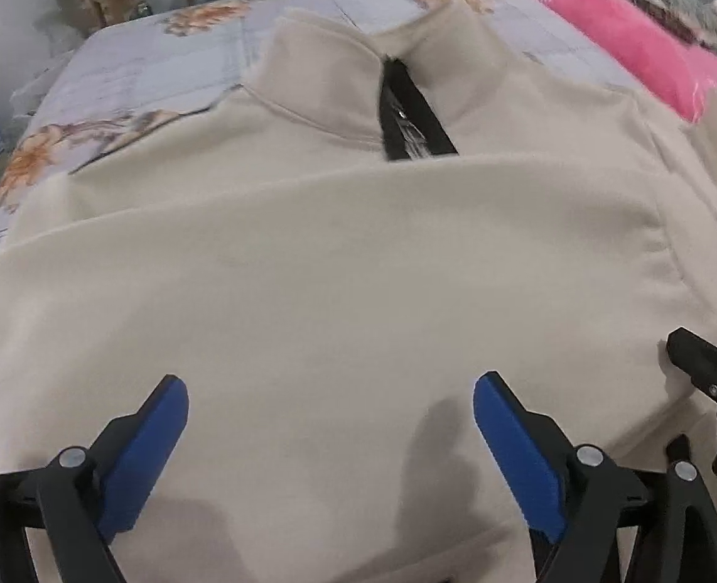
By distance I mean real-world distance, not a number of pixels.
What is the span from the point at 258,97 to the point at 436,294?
147 millimetres

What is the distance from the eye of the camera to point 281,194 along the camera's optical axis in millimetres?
157

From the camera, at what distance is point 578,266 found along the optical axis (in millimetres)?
149

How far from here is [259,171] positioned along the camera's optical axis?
0.183 m

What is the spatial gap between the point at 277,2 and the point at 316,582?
0.471 meters

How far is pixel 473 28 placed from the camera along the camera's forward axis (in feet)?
0.635

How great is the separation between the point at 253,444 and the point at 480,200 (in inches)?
5.33

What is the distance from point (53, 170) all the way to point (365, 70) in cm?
21.7

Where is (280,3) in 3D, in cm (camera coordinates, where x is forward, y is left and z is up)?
(32.4, 7.8, 30.8)

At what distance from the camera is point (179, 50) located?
27.0 cm

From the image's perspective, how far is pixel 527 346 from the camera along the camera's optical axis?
0.133 metres

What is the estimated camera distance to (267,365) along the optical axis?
12.8 cm

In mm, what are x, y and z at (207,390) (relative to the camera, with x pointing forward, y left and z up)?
(123, 52, -35)

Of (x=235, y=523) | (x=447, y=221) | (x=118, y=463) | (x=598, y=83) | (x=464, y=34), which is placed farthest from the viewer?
(x=598, y=83)

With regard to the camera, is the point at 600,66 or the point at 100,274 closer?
the point at 100,274

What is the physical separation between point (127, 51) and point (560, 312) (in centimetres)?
41.8

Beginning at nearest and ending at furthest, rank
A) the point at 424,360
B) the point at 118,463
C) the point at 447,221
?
the point at 118,463
the point at 424,360
the point at 447,221

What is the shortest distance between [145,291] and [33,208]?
0.103 m

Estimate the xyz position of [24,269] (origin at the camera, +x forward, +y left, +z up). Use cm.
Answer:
(13.0, 15.5, 0.8)

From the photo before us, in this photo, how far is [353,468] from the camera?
0.112 m

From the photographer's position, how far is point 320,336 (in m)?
0.132

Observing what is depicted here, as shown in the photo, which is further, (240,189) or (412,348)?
(240,189)

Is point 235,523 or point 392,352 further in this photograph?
point 392,352
